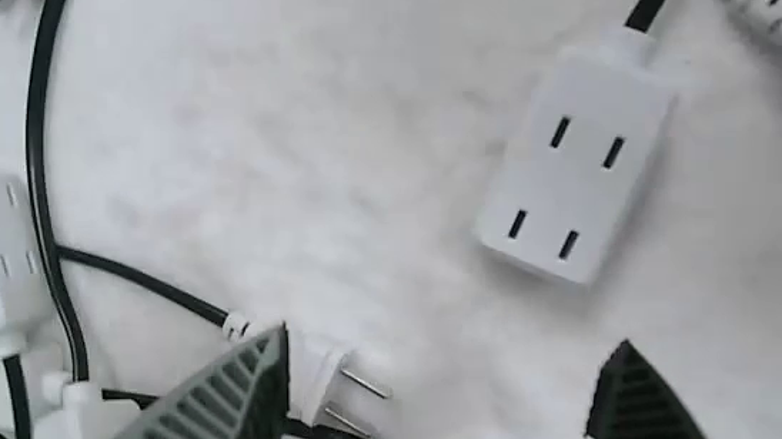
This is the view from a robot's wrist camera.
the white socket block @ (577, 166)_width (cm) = 2.9
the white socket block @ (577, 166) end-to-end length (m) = 0.051
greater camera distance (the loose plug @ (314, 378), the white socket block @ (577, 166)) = loose plug
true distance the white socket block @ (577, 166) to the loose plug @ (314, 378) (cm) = 9.1
